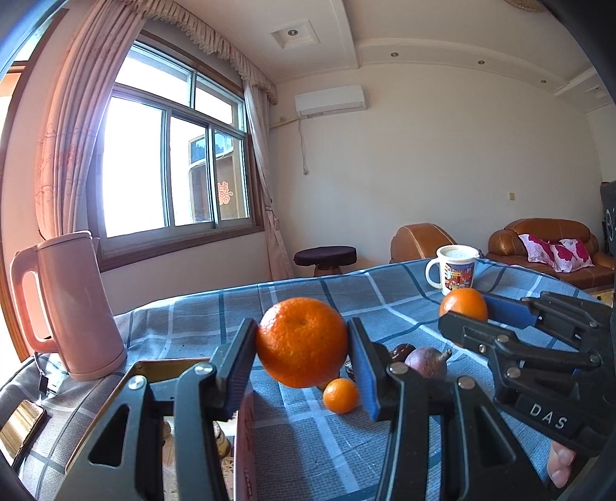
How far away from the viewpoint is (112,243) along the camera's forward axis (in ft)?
2.98

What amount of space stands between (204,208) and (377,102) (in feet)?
7.11

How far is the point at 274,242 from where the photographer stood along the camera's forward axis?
2483 millimetres

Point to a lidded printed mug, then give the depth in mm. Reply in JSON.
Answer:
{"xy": [456, 272], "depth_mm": 404}

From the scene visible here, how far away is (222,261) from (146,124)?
3.916 ft

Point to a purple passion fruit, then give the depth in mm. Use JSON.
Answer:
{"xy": [426, 362], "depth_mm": 195}

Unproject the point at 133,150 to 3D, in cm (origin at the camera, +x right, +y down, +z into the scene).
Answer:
(-100.3, -68.0, 102.4)

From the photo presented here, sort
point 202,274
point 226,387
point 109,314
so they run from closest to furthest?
point 226,387 < point 109,314 < point 202,274

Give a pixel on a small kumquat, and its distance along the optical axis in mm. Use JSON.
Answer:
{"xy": [341, 395], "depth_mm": 194}

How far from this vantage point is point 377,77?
200.7 cm

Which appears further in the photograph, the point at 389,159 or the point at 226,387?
the point at 389,159

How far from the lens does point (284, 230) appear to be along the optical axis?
2711 millimetres

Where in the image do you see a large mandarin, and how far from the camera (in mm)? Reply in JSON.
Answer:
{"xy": [302, 341], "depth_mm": 98}

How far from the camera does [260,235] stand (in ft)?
7.90

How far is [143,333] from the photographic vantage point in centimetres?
35.9

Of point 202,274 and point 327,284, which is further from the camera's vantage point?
point 202,274

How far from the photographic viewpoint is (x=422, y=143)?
2.07m

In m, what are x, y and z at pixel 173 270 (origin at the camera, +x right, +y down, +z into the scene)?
(-0.778, 0.040, 1.283)

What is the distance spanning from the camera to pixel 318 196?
254.3cm

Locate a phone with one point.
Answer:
(21, 424)

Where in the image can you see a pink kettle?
(75,305)

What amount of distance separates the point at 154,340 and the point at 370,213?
2.40 metres

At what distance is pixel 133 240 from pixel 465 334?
1.39m
